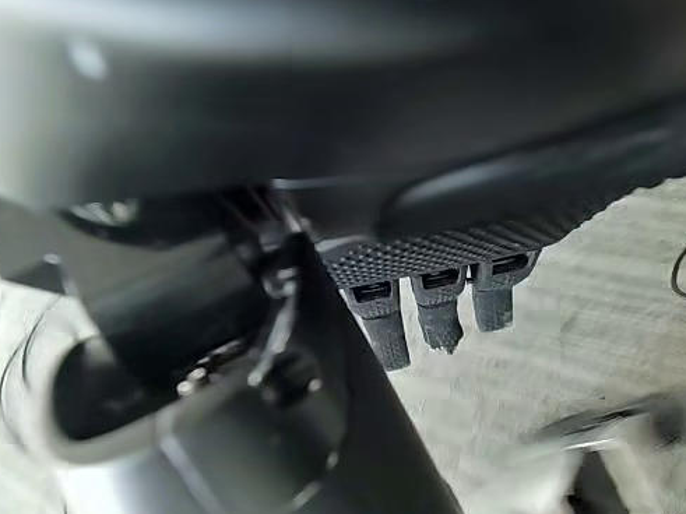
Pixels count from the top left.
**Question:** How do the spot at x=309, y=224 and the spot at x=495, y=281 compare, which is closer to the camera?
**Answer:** the spot at x=309, y=224

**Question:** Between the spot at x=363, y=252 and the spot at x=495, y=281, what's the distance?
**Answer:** 74mm

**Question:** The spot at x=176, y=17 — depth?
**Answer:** 43mm

